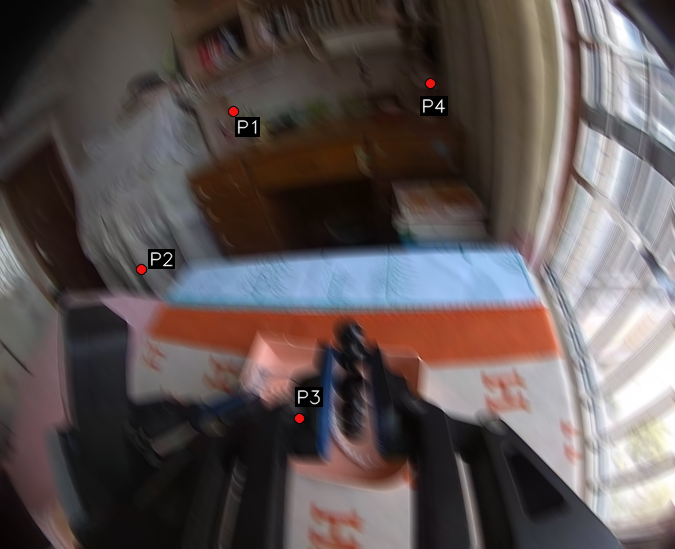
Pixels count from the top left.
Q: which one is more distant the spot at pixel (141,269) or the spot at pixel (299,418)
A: the spot at pixel (141,269)
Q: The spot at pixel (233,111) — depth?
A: 1157 millimetres
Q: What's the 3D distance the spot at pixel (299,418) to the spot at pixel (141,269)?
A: 1719 millimetres
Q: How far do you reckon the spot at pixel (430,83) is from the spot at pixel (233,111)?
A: 1116 millimetres
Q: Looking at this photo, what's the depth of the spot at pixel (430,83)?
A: 755 millimetres
